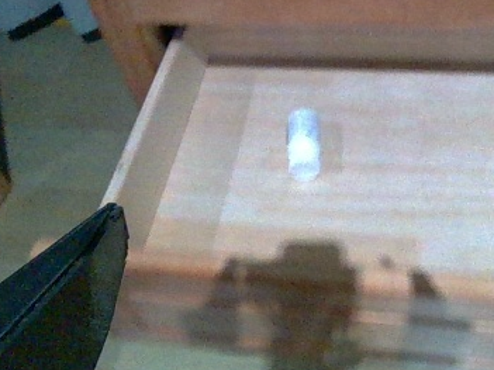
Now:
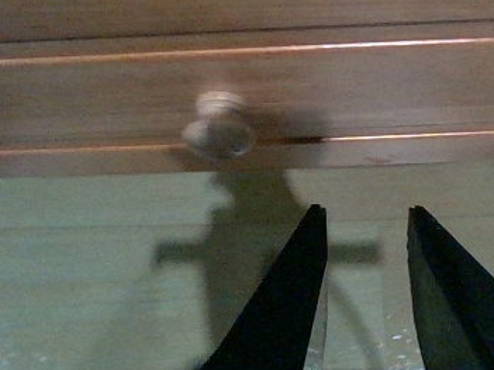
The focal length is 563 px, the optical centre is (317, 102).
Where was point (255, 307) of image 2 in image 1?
on the gripper
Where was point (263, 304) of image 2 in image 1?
on the gripper
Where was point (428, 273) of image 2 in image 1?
on the gripper
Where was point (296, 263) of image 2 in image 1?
on the gripper
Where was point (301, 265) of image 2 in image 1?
on the gripper
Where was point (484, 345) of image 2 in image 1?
on the gripper
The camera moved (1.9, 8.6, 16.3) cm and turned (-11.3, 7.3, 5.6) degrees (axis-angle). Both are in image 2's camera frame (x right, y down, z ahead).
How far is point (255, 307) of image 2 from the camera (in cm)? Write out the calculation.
Match in image 1: it moves with the camera, so can't triangulate
Estimated depth ≈ 7.2 cm
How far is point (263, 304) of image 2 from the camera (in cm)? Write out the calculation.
Match in image 1: it moves with the camera, so can't triangulate
Estimated depth ≈ 7.2 cm
